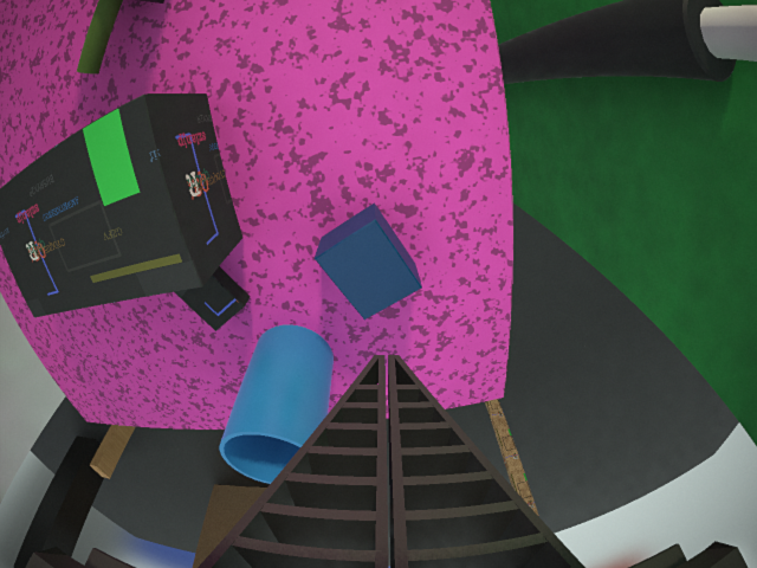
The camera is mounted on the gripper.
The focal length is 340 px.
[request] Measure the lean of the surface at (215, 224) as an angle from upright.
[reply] 0°.
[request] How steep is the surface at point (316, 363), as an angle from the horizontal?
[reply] 90°.
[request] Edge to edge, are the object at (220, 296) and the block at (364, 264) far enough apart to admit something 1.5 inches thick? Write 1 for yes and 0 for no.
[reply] 1
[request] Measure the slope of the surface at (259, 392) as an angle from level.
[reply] 90°.
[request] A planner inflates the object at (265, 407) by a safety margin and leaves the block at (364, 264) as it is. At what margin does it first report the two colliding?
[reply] 2.2 inches.
